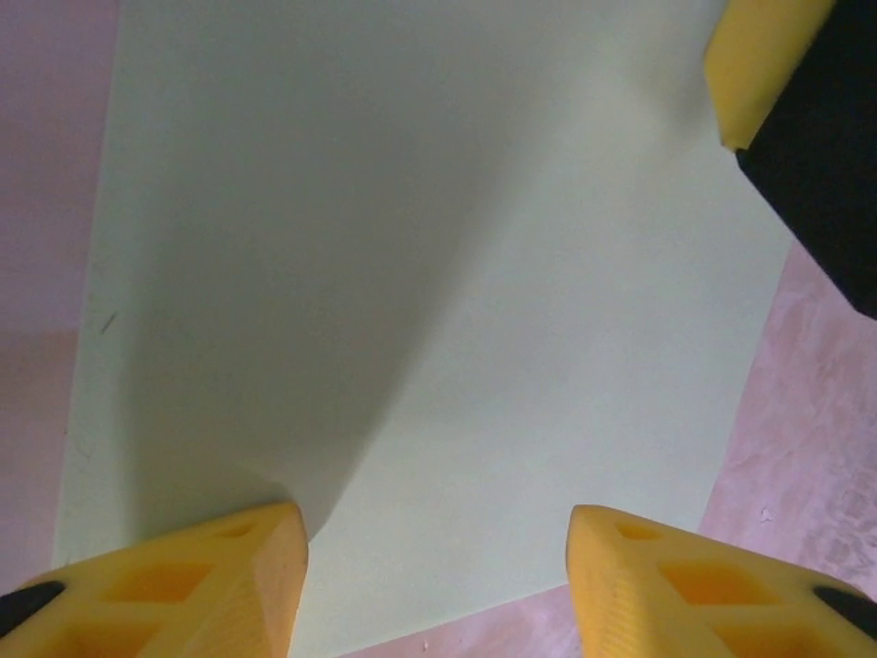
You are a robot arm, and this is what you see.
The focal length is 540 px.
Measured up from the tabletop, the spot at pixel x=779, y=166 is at 35 millimetres.
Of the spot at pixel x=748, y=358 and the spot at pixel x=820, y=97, the spot at pixel x=820, y=97 is higher.
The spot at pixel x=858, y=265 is 49 millimetres above the tabletop.
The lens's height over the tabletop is 78 millimetres.
